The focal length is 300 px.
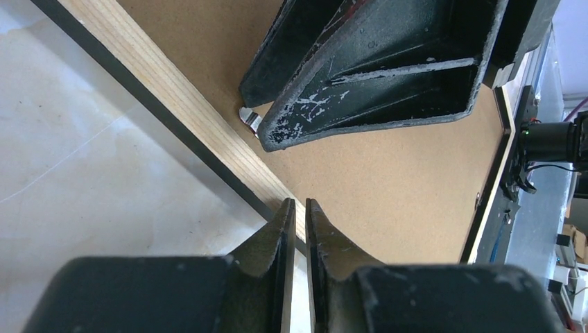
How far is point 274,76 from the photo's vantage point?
13.2 cm

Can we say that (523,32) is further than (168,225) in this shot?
No

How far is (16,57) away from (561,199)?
3.459ft

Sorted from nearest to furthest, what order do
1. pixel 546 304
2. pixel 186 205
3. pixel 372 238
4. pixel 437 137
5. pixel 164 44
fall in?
pixel 546 304 < pixel 164 44 < pixel 186 205 < pixel 372 238 < pixel 437 137

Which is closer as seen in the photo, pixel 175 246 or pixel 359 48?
pixel 359 48

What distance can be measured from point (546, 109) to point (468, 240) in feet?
1.442

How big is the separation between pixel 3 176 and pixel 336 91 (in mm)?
116

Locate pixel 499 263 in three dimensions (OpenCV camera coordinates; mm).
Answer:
(310, 149, 458)

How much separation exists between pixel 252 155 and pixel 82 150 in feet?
0.215

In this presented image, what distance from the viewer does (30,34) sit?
10.1cm

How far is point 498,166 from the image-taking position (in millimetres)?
404

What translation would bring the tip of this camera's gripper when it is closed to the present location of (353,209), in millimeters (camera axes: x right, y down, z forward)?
(38, 10, 56)

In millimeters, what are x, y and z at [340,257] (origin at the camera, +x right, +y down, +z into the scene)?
(11, 23, 77)

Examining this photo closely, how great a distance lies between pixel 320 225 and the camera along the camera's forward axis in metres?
0.105

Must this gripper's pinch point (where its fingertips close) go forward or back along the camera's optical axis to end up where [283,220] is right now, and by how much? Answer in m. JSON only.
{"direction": "back", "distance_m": 0.039}

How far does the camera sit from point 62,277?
33 millimetres

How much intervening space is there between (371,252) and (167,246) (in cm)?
14.6

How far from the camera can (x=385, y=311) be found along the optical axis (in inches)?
1.18

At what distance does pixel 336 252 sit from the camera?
0.264 ft

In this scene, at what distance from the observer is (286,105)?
10.3cm

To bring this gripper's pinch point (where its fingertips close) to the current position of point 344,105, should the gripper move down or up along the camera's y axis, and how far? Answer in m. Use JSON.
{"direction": "up", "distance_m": 0.042}

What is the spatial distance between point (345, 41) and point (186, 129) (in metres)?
0.069

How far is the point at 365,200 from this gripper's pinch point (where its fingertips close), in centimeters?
8.0

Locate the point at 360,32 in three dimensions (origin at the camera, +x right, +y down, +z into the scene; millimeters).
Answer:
(19, -41, 92)

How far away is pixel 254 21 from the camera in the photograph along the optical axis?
0.147 metres

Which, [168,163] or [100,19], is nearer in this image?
[100,19]

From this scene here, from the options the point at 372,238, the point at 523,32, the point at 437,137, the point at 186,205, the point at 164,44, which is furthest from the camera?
the point at 437,137
